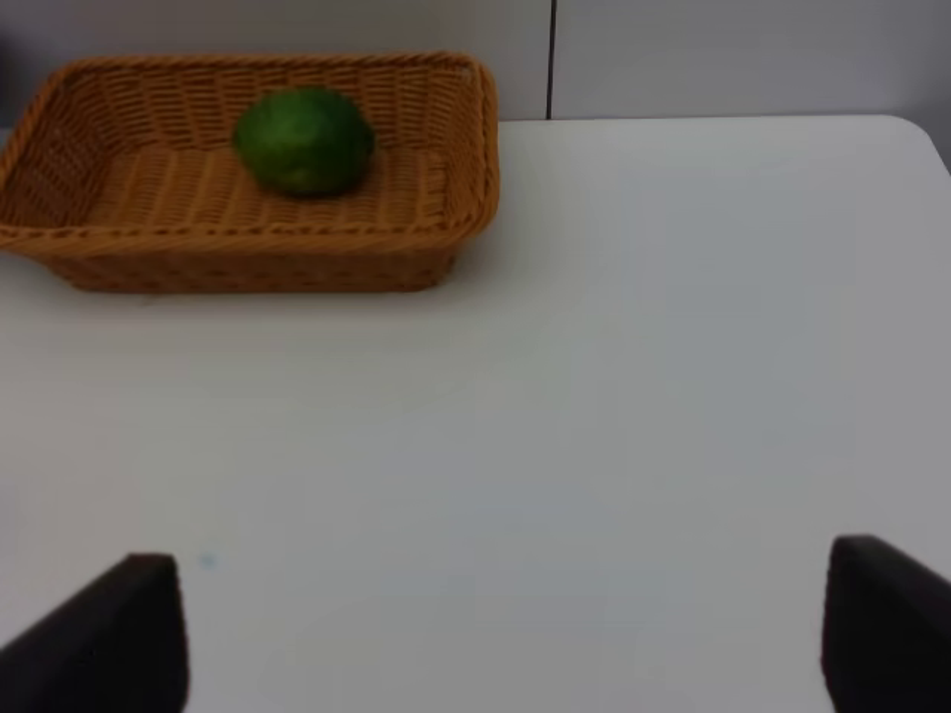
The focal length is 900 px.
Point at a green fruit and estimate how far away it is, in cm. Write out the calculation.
Location: (303, 140)
Edges: (234, 142), (375, 142)
Size in the image = 375 − 234 = 141 px
Real size ≈ 9.1 cm
Distance = focal length × real size ÷ size in the image = 900 × 9.1 ÷ 141 = 58.1 cm
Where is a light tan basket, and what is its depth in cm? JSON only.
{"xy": [239, 254], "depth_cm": 49.8}
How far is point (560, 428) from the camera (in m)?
0.484
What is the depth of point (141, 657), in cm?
10.3
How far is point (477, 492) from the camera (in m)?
0.455
